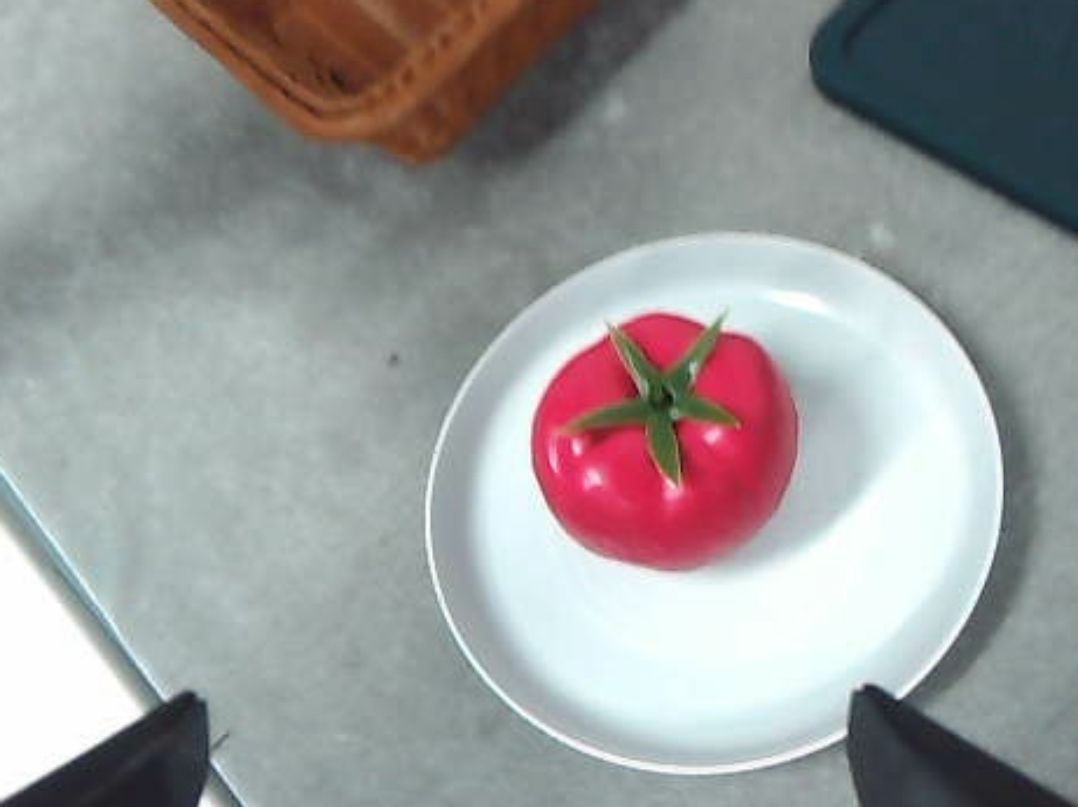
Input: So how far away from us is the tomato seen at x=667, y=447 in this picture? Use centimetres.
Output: That's 29.9 centimetres.
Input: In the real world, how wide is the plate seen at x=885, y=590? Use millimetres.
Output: About 186 millimetres across.
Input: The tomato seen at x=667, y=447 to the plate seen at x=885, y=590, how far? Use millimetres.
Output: They're about 87 millimetres apart.
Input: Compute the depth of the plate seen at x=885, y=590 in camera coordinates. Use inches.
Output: I'd estimate 12.8 inches.
